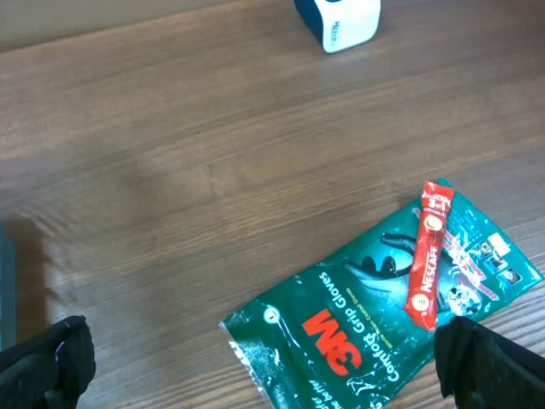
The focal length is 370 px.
Question: On which side, left or right, of the fingers is the green foil pouch @ (330,345)?
Answer: Right

Question: Do we move right or left to line up with the red packet @ (436,198)?
Answer: Right

Question: In the tool frame, what's the up/down move from the current aim to the green foil pouch @ (330,345)? (in cm)
Answer: 18.4cm down

